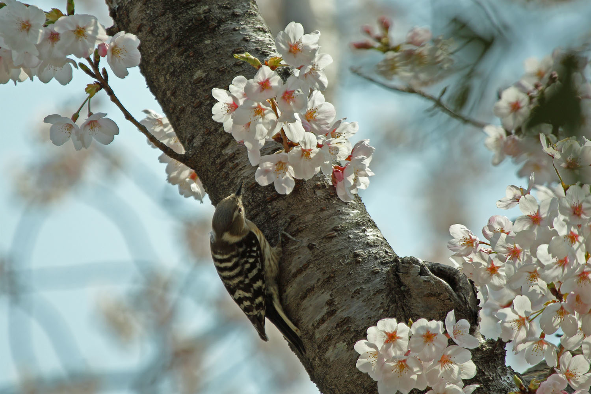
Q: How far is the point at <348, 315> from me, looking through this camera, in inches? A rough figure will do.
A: 20 in.
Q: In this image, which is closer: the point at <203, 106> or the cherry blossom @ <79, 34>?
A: The cherry blossom @ <79, 34>.
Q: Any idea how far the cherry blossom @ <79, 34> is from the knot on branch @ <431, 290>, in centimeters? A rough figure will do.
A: 32 cm.
